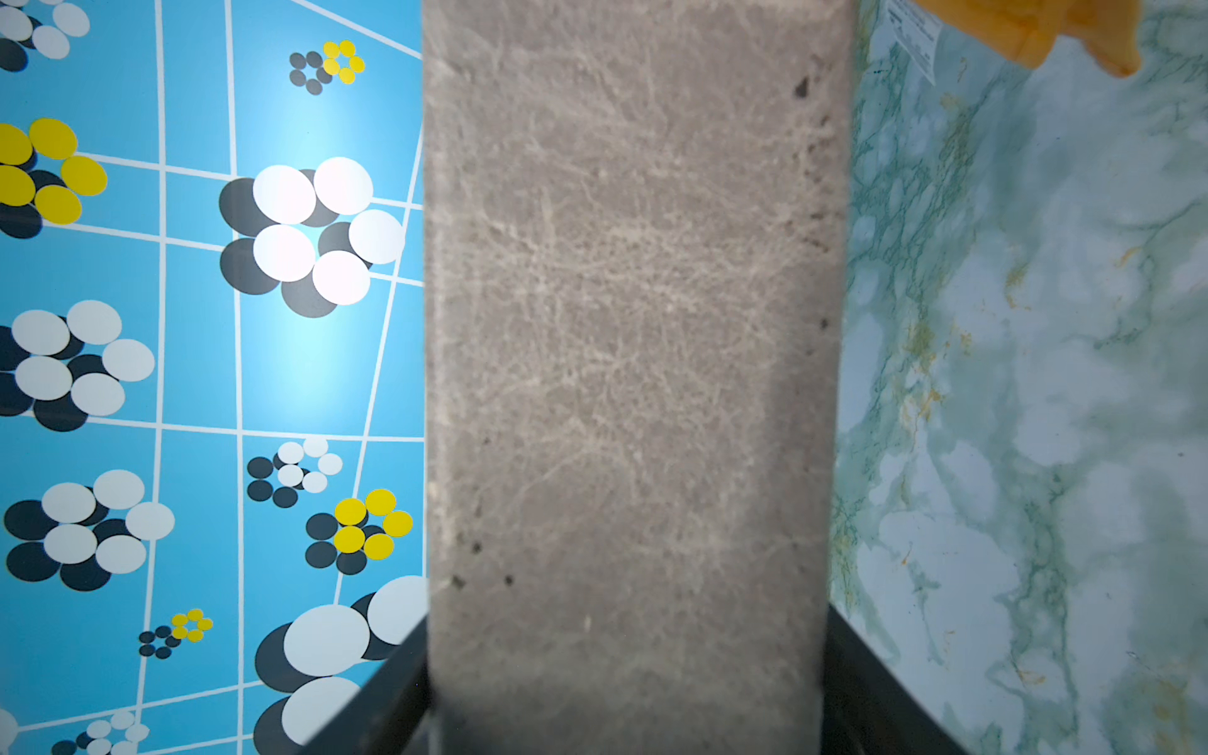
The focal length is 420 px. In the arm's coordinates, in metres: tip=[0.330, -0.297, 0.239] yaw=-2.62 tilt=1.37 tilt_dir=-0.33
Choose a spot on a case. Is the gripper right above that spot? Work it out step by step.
Case: at (628, 327)
Spot straight below the gripper: (1207, 561)
Error right in the image ~ 0.050 m (measured in the arm's xy plane; from this camera angle, the point appears left of the landing spot)
Error up in the image ~ 0.039 m
Image right, in the arm's axes = (cos(yaw), sin(yaw)) = (cos(-2.62), sin(-2.62)) = (-0.867, -0.498)
Image up, in the arm's axes = (-sin(yaw), cos(yaw)) = (0.498, -0.867)
Move = error right * image right + error up * image up = 0.050 * (-0.867, -0.498) + 0.039 * (0.498, -0.867) = (-0.024, -0.059) m
Target = tip + move = (0.330, -0.297) + (-0.024, -0.059) = (0.306, -0.356) m
Distance to move = sqrt((-0.024)**2 + (-0.059)**2) = 0.064 m
Lined up (within 0.02 m)? 0.064 >= 0.02, so no
